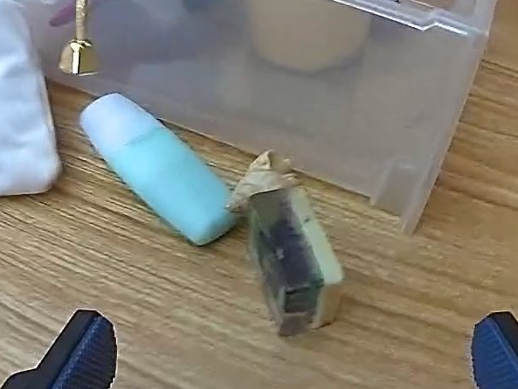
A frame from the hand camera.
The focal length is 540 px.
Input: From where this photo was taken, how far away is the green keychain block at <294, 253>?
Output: 14 cm
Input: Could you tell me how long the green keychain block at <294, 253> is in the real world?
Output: 4 cm
